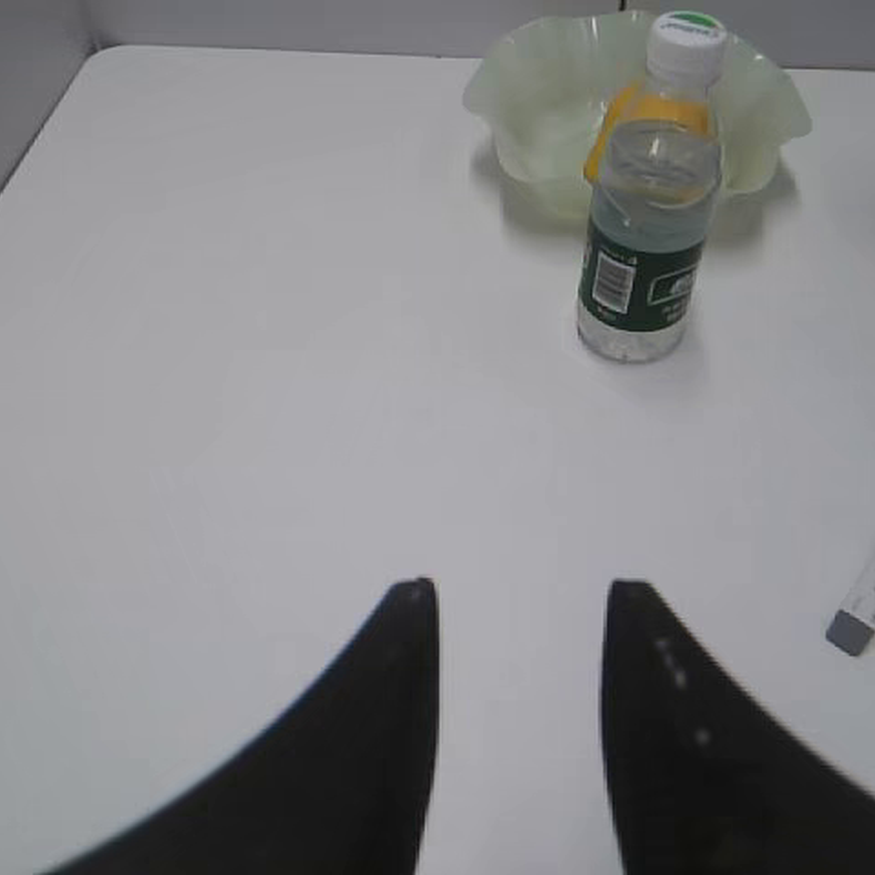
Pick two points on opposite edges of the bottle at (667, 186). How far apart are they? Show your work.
True span ≈ 5.6 cm
Opposite edges: (593, 182), (715, 190)
Span in the image = √((715 - 593)² + (190 - 182)²) = 122 px
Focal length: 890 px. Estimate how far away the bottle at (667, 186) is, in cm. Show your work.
Distance from the camera = focal length × true span / span in the image = 890 × 5.6 / 122 = 40.9 cm
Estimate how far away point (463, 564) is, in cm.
39.2
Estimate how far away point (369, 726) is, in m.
0.082
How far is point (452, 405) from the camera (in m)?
0.453
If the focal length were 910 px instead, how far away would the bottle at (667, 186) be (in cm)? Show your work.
Distance from the camera = focal length × true span / span in the image = 910 × 5.6 / 122 = 41.8 cm
